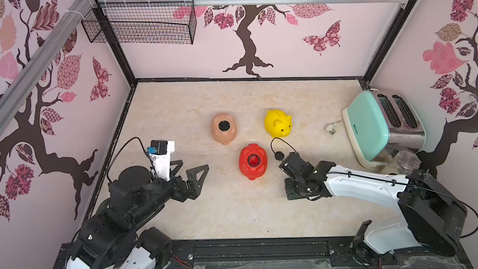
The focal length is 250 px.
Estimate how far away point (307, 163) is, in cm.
70.3
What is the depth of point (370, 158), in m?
0.910
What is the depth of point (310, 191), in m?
0.631
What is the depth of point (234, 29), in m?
1.083
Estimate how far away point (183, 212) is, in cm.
84.2
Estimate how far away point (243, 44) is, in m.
1.150
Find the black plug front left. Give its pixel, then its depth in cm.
(224, 125), 95.1 cm
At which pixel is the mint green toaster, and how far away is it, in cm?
(380, 125), 85.1 cm
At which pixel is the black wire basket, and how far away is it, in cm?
(167, 24), 82.7 cm
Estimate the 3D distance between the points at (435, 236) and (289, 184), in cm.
40.8
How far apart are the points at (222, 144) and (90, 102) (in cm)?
52.1
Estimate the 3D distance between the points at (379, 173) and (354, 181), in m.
0.447
